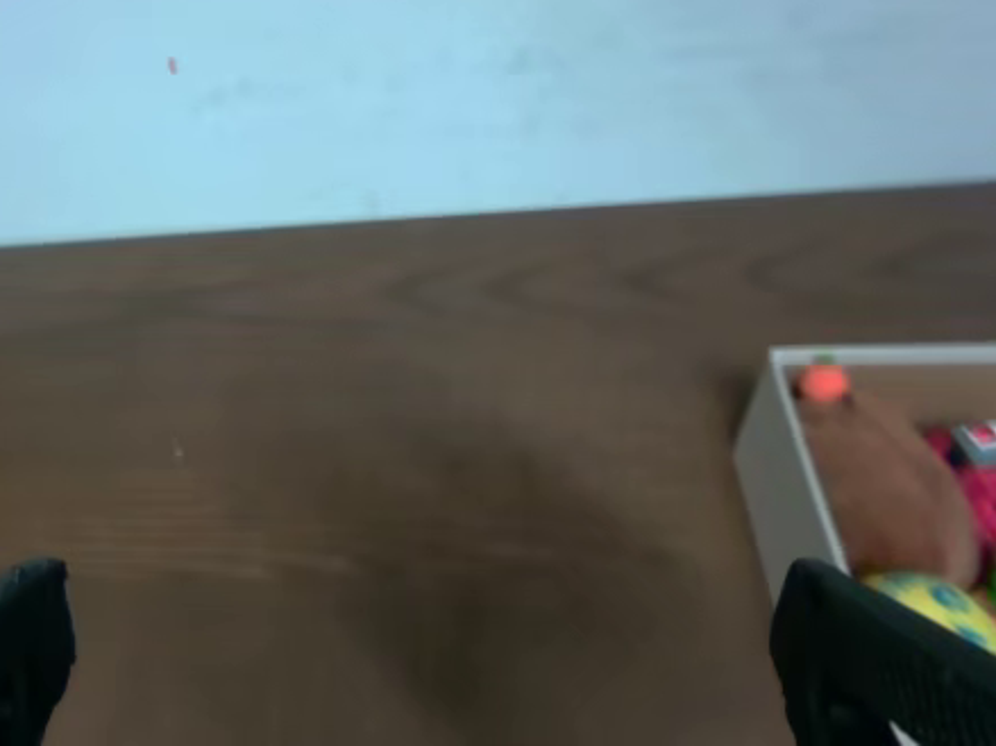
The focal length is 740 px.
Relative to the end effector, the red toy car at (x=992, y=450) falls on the right.
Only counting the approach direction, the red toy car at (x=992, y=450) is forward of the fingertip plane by 0.250 m.
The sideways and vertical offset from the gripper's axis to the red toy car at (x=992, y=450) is 0.306 m to the right and 0.149 m down.
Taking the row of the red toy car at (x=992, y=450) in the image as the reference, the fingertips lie below it.
